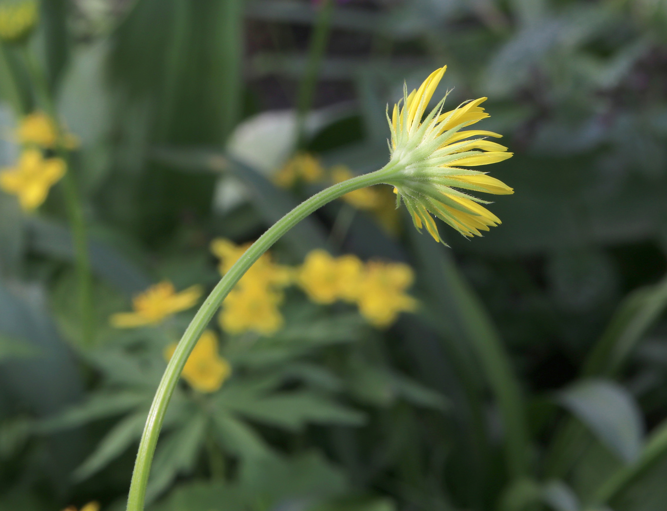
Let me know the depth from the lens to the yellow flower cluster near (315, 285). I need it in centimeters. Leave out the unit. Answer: 36.1
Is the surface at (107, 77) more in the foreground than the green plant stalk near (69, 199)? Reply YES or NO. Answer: NO
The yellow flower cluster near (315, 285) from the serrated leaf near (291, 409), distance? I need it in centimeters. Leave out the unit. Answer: 5.3
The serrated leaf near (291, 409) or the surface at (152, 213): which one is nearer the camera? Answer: serrated leaf near (291, 409)
